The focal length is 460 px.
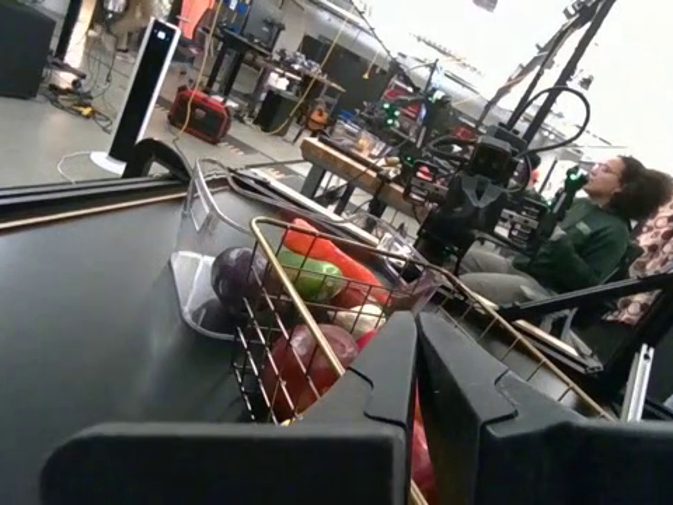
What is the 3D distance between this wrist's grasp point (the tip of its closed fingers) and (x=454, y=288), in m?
0.64

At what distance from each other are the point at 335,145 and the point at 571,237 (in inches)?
47.15

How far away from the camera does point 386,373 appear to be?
7.2 cm

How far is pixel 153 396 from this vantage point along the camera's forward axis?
31.3 cm

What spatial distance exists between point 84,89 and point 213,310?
3904mm

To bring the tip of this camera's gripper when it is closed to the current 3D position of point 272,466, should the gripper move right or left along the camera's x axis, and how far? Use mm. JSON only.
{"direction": "left", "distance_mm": 25}

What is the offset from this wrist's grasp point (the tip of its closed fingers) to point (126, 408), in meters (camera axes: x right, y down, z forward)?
(-0.151, 0.078, 0.187)

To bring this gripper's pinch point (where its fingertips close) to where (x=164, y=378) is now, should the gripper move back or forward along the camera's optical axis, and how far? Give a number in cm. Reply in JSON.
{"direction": "forward", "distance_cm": 22.5}

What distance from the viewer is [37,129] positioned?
9.406 ft

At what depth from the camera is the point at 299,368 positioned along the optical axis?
0.31 metres

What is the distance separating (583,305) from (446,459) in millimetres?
725

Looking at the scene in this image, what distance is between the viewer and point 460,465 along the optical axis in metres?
0.07

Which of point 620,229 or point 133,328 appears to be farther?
point 620,229

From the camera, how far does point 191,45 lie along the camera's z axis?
4255 millimetres

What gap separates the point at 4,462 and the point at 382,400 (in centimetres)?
25.7

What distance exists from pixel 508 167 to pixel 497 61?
3.92 m

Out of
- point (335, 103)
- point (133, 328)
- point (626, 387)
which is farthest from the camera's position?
point (335, 103)

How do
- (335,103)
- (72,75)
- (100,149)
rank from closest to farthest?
(100,149)
(72,75)
(335,103)

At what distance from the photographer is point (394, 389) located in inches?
2.65

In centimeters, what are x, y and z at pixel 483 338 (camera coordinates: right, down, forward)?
(22.6, 13.3, 68.1)

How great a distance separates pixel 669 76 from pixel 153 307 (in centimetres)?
482.4

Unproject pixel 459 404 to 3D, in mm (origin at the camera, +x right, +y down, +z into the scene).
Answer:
(19, 23, 67)

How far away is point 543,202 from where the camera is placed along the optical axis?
1.897 ft

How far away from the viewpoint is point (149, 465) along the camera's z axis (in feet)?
0.12

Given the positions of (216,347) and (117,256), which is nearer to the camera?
(216,347)

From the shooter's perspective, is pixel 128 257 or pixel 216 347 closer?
pixel 216 347

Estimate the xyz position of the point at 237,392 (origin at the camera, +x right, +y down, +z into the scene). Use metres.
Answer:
(-0.074, 0.106, 0.351)
